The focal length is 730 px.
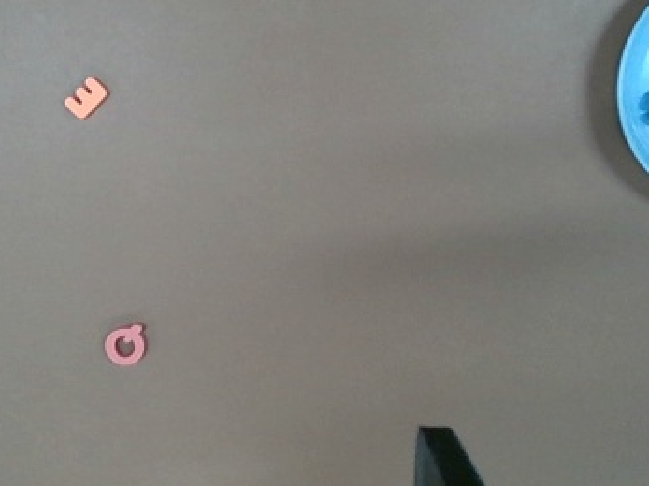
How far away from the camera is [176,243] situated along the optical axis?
0.60 m

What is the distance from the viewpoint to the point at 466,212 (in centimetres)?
61.6

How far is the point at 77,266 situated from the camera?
593 millimetres

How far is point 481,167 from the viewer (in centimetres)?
61.0

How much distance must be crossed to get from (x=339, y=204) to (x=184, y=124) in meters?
0.14

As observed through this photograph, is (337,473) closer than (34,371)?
No

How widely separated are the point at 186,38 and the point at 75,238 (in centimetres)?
18.9

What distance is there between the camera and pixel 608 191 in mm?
624

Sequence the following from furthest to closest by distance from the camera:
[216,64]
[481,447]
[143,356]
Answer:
[481,447]
[143,356]
[216,64]

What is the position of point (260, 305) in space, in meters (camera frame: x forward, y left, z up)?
(0.615, 0.055, -0.052)

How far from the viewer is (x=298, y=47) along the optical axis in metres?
0.58

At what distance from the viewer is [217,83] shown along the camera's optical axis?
575mm

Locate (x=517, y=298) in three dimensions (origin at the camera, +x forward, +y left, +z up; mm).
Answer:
(635, -160, -45)

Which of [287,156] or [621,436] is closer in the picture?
[287,156]

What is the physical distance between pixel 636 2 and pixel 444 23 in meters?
0.16

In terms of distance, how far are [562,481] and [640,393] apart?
10.2 cm

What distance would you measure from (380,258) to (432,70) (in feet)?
0.53

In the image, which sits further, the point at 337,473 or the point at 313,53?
the point at 337,473

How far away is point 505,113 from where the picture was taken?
60.3cm

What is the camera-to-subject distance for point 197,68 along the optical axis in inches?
22.48

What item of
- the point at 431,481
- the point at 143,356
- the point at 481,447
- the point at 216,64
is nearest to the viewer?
the point at 431,481

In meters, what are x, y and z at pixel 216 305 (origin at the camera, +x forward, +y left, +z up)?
(0.611, 0.092, -0.052)

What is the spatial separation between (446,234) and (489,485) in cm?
22.7
